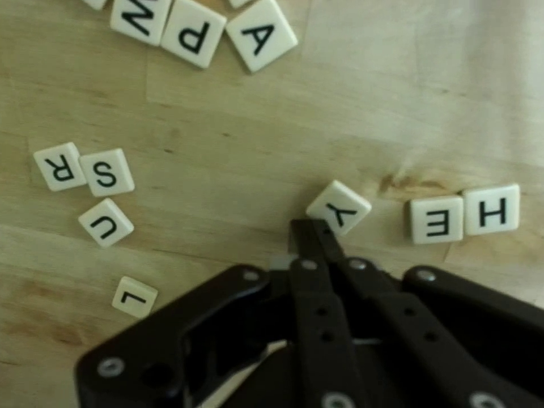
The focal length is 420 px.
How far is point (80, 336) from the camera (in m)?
0.223
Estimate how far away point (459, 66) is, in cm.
14.0
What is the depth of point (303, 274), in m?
0.122
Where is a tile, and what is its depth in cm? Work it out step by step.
Position in the image: (194, 29)
Endpoints: (167, 21), (218, 42)
Span in the image = √((218 − 167)² + (42 − 21)²) = 55 px
True span ≈ 1.9 cm
Distance from the camera = focal length × true span / span in the image = 420 × 1.9 / 55 = 14.5 cm
